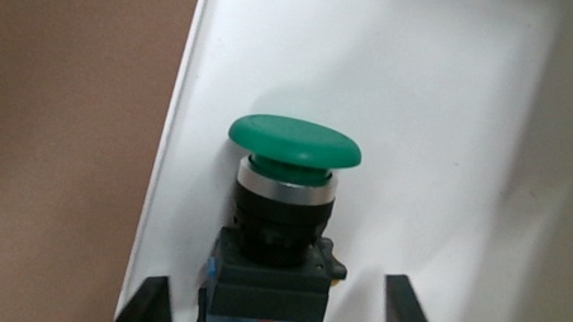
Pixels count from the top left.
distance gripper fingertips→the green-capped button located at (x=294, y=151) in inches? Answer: Estimated at 2.4 inches.
